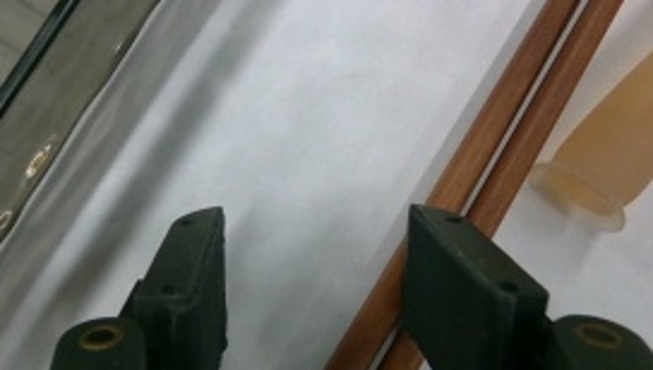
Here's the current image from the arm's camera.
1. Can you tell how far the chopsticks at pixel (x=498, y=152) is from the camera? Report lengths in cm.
11.0
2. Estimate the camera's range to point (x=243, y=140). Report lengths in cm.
12.0
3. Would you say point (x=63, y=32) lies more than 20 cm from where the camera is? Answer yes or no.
no
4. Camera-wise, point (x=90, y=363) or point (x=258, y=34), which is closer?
point (x=90, y=363)
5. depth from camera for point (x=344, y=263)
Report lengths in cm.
11.8
